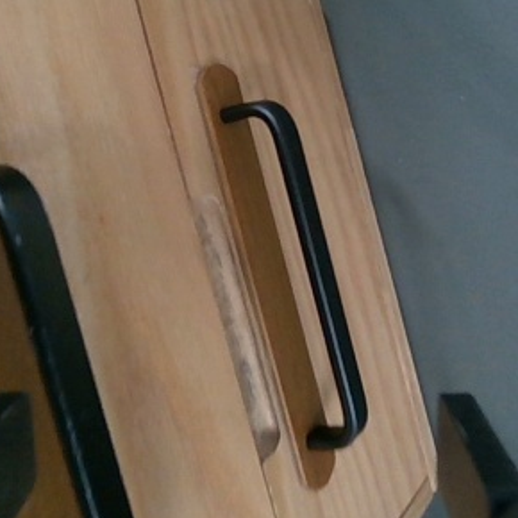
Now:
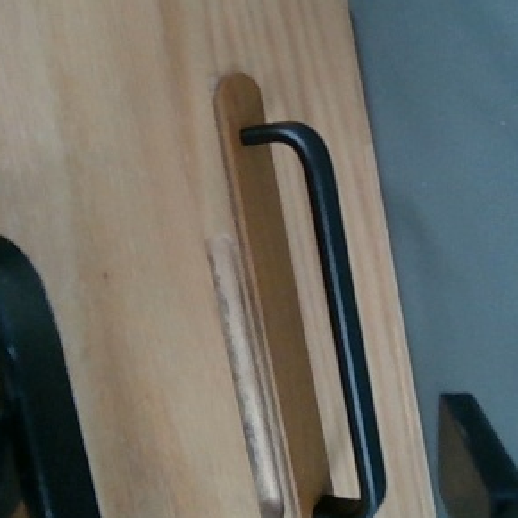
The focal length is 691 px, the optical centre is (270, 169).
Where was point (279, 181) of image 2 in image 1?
[260, 154]
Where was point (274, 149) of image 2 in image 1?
[252, 126]
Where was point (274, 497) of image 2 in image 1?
[271, 424]
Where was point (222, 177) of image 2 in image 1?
[203, 149]
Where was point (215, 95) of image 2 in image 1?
[196, 82]
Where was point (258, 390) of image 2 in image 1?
[245, 327]
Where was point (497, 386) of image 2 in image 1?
[484, 341]
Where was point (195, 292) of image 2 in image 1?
[183, 240]
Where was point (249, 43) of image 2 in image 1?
[224, 40]
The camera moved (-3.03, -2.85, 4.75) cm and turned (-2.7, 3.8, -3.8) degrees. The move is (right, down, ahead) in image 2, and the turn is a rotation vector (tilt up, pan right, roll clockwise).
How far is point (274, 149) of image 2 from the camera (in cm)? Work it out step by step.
In image 1: (252, 126)
Lens distortion: small
With the camera's turn undone = (252, 126) rotated by (2.7, -3.8, 3.8) degrees = (210, 90)
Disparity in x = 210 - 274 = -64 px
Pixels from centre = 210 - 270 = -60 px
Depth = (focal length × move right - pixels from centre × move ahead) / disparity = (691 × (-3.03) - (-60) × 4.75) / (-64) = (-2093.73 - (-285)) / (-64) = -1808.73 / (-64) = 28.3 cm
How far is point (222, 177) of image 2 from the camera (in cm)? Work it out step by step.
In image 1: (203, 149)
Lens distortion: small
With the camera's turn undone = (203, 149) rotated by (2.7, -3.8, 3.8) degrees = (159, 110)
Disparity in y = 110 - 177 = -67 px
Pixels from centre = 110 - 169 = -59 px
Depth = (focal length × move down - pixels from centre × move ahead) / disparity = (691 × (-2.85) - (-59) × 4.75) / (-67) = (-1969.35 - (-280.25)) / (-67) = -1689.1 / (-67) = 25.2 cm
